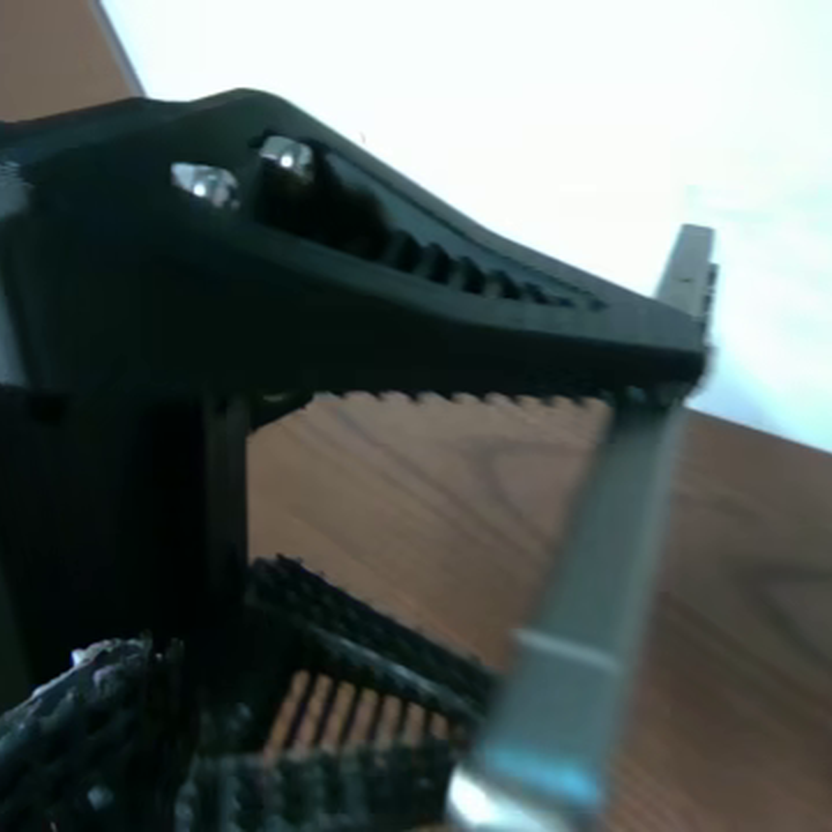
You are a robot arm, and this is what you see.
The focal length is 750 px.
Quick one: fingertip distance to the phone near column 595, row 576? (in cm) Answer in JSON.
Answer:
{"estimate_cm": 3.5}
